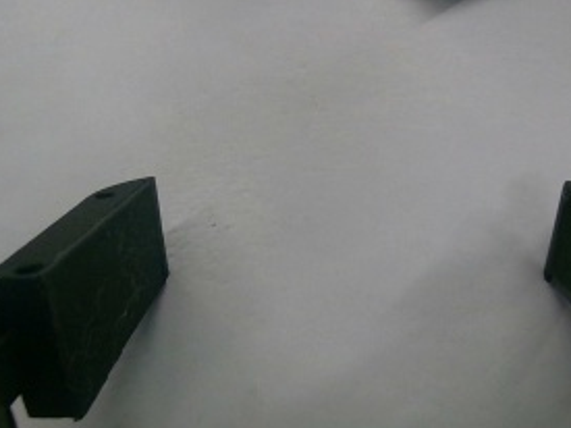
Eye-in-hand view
the surface at (495, 75) depth (from camera): 5in
the surface at (252, 169) camera distance: 4in
camera depth of the surface at (333, 215): 4in
the surface at (219, 138) z-depth: 5in
the surface at (127, 61) depth from viewpoint: 5in
Distance (the surface at (333, 215), the surface at (96, 271)): 2in
